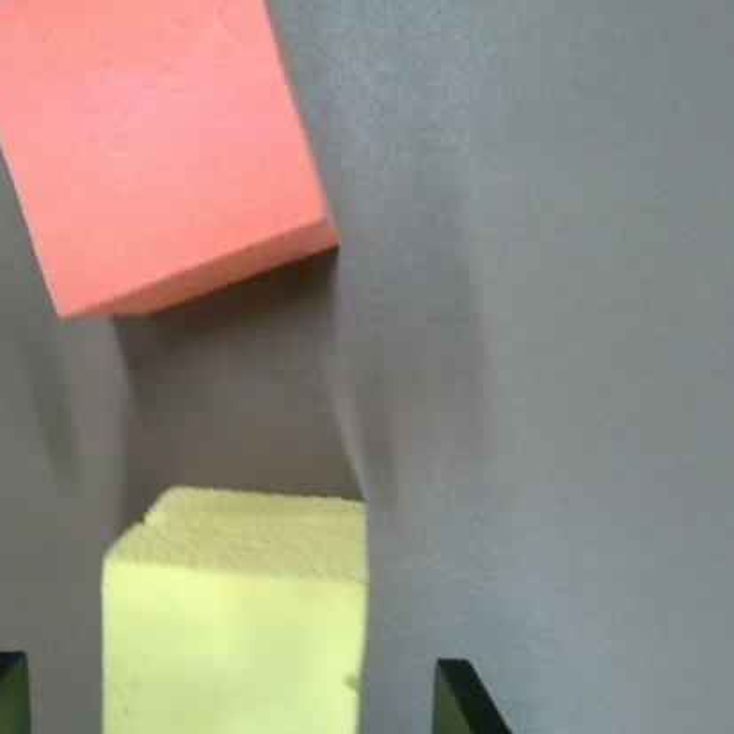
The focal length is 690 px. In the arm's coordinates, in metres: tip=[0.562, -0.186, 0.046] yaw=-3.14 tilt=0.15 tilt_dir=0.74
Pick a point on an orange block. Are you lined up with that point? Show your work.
Orange block: at (148, 150)
Where the gripper would land: (232, 694)
Gap right in the image ≈ -0.011 m
Gap up in the image ≈ 0.122 m
Image right, in the arm's axes = (cos(yaw), sin(yaw)) = (cos(-3.14), sin(-3.14)) = (-1.000, -0.002)
Image up, in the arm's axes = (-sin(yaw), cos(yaw)) = (0.002, -1.000)
Move = gap right · image right + gap up · image up = -0.011 · (-1.000, -0.002) + 0.122 · (0.002, -1.000) = (0.011, -0.122) m
Target = tip + move = (0.562, -0.186) + (0.011, -0.122) = (0.573, -0.308) m
Distance to move = √(0.011² + (-0.122)²) = 0.122 m
Lined up (within 0.02 m)? 0.122 ≥ 0.02, so no
